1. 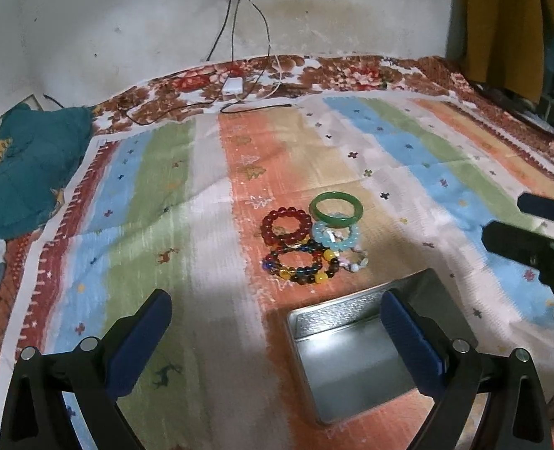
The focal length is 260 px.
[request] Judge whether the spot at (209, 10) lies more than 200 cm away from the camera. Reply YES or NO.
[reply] NO.
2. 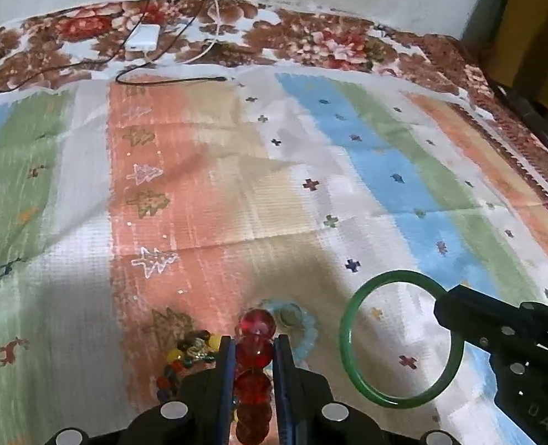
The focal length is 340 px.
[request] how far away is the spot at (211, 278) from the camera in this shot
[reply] I'd say 29.6 cm.
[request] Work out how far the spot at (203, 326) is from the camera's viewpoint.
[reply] It's roughly 26.1 cm from the lens.
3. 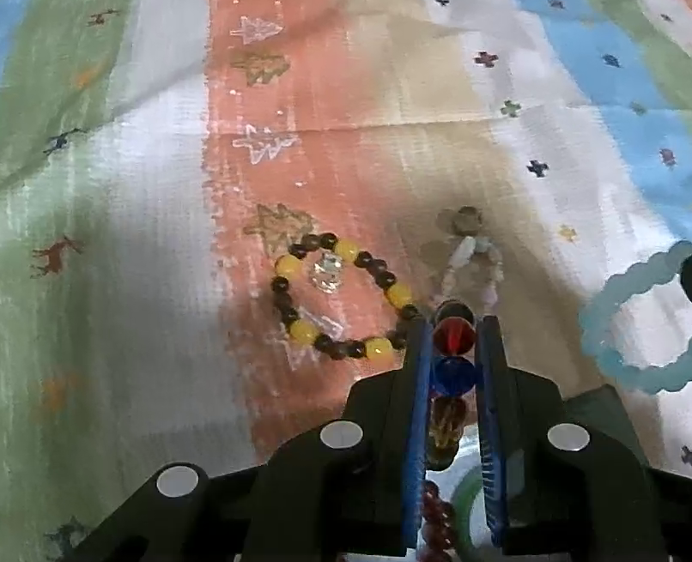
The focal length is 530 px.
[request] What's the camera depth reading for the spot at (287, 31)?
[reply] Somewhere near 39.6 cm.
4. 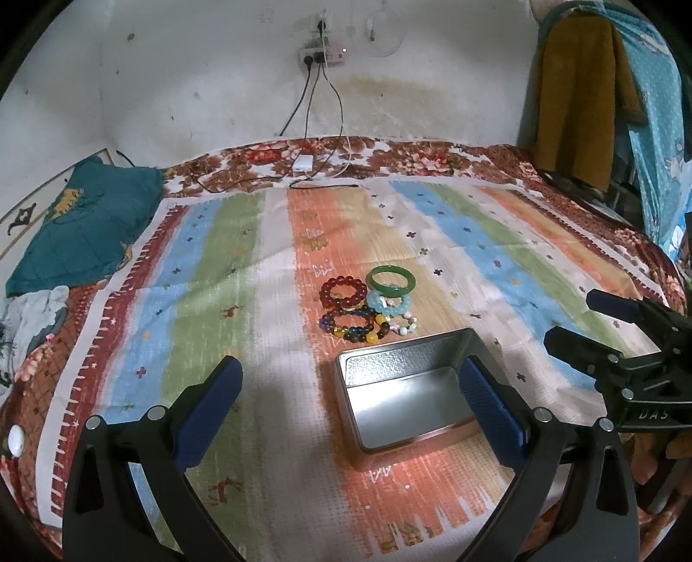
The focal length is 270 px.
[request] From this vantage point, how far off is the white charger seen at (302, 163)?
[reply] That's 85.6 cm.
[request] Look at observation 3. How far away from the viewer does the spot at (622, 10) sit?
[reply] Roughly 50.0 cm.
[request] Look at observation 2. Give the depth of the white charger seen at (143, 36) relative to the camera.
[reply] Approximately 65.2 cm.
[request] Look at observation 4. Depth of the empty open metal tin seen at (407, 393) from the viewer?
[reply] That's 25.6 cm.
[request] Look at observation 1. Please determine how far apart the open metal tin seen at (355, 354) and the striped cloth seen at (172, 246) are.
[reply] Looks like 25.9 cm.
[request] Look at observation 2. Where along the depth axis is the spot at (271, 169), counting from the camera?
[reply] Approximately 41.6 cm.
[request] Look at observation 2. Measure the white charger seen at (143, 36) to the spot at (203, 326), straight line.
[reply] About 68.6 cm.
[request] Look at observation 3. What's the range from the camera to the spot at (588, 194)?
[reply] Close to 34.8 cm.
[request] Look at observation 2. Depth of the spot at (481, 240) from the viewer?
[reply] The spot at (481, 240) sits about 42.4 cm away.
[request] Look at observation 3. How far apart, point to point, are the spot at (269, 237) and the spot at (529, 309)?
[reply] Estimated: 16.0 cm.
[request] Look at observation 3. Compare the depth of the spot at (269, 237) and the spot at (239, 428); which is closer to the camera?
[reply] The spot at (239, 428) is in front.
